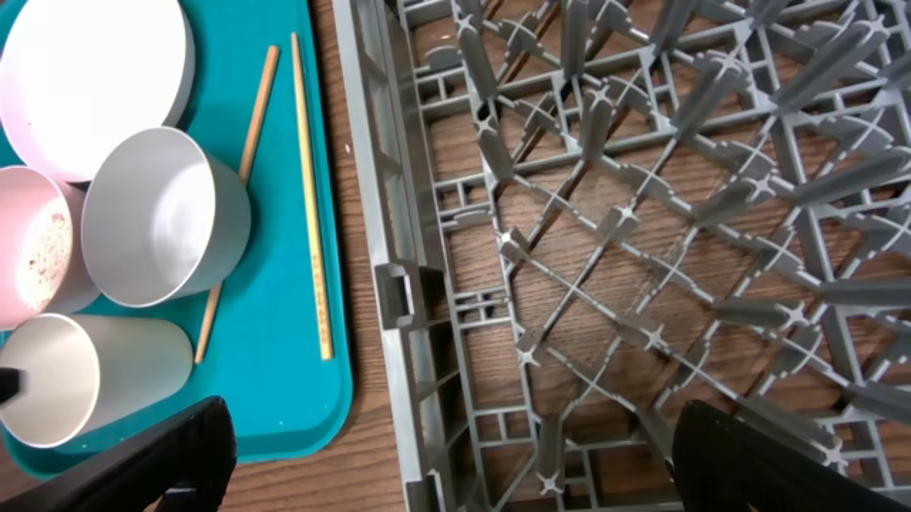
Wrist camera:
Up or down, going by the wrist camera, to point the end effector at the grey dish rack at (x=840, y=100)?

Up

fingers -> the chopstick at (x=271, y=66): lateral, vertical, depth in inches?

5.3 in to the left; 2.2 in up; 11.6 in forward

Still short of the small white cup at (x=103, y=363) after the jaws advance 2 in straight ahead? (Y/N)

Y

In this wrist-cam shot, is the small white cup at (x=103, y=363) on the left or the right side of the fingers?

Left

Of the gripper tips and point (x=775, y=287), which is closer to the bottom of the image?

The gripper tips

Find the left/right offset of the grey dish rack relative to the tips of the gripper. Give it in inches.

8.2 in to the right

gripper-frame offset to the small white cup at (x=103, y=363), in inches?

7.8 in to the left; 3.7 in down; 5.4 in forward

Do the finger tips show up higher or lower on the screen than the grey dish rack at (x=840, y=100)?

Lower

